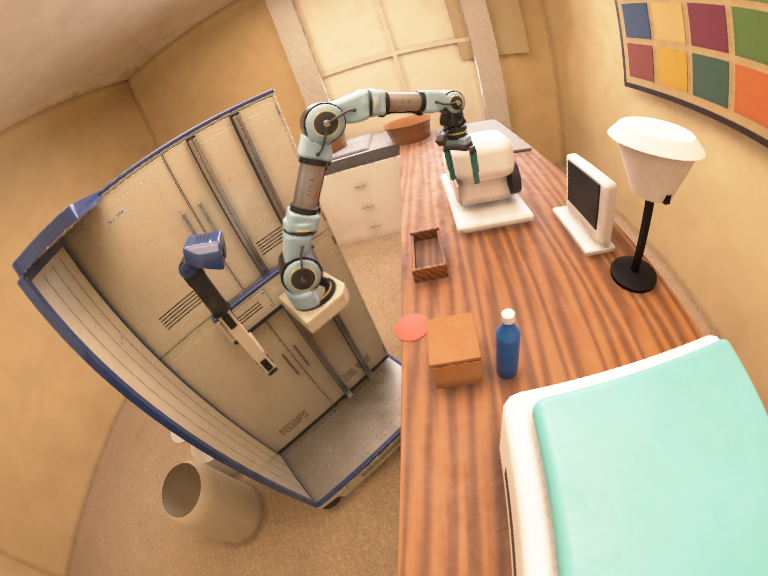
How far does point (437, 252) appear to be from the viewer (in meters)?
1.065

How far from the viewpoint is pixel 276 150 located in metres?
0.848

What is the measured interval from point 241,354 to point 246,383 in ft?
0.433

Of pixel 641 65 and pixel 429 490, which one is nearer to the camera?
pixel 429 490

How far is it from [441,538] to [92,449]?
3.012 meters

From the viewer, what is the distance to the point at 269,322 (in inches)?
41.07

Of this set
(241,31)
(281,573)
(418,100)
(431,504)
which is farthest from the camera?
(241,31)

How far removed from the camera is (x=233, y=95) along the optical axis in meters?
2.627

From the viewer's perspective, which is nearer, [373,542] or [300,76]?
[373,542]

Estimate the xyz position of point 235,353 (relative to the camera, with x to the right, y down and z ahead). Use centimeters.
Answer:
(-51.4, 22.7, 98.6)

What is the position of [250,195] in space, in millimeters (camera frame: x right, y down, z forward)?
(-398, -275, 848)

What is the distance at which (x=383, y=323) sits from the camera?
1992 mm

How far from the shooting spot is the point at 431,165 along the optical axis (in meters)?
1.738

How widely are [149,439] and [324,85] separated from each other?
341.6 cm

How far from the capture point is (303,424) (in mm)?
1323

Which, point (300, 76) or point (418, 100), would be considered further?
point (300, 76)

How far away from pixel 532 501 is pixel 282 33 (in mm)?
3381

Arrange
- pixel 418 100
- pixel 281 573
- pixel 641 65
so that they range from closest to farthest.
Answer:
pixel 418 100
pixel 281 573
pixel 641 65

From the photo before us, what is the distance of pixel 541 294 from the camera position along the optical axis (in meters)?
0.806

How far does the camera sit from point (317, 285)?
0.866m

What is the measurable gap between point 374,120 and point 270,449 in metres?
2.910

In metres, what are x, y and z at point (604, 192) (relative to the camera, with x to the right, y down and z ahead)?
(0.635, -0.275, 0.719)

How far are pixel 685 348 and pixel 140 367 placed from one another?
1.163 metres
